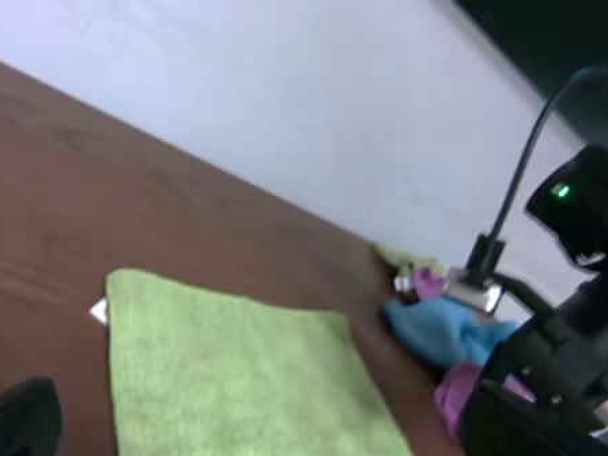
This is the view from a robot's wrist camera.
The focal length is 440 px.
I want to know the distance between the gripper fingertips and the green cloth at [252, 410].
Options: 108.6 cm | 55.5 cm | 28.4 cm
28.4 cm

